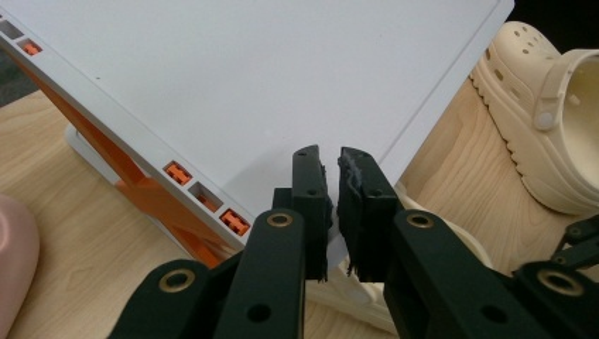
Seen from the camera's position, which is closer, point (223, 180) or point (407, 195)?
point (223, 180)

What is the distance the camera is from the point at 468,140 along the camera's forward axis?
1.211ft

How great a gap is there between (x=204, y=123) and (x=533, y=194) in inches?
14.72

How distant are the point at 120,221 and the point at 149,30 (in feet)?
0.601

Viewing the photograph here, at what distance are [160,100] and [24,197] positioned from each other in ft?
0.754

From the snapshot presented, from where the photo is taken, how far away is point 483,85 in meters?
0.401

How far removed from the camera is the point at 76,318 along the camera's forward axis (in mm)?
222

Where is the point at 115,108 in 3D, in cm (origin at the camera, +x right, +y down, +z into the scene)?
(-6.9, -2.3, 11.4)

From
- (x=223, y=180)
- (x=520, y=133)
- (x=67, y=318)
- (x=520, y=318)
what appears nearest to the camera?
(x=520, y=318)

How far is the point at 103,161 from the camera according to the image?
27.1 centimetres

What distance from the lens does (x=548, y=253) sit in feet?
1.018

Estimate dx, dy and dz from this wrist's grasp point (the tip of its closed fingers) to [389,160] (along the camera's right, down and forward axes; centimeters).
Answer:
(2.6, -0.6, 1.1)

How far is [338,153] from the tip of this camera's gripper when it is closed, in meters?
0.010

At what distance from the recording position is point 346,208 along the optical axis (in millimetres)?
89

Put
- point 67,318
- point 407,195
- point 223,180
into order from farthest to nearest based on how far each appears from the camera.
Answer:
point 407,195 → point 67,318 → point 223,180

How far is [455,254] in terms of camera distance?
2.47 inches

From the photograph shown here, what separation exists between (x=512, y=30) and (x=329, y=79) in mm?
381

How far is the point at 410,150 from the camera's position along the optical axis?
0.126 metres

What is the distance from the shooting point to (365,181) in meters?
0.083

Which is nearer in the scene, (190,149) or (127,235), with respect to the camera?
(190,149)

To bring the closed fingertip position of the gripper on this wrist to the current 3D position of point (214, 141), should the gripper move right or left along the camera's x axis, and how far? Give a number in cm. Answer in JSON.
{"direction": "left", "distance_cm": 4.2}

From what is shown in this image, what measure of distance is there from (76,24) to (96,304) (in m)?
0.198

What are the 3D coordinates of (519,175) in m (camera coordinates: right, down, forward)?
(0.256, 0.007, 0.355)

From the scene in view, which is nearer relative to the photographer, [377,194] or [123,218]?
[377,194]

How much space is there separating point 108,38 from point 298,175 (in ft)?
0.361

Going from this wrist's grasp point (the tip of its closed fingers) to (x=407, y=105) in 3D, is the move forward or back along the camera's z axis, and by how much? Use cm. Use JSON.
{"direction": "forward", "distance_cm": 3.0}

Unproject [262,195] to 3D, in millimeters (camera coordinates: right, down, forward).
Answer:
(-12, 8, 98)
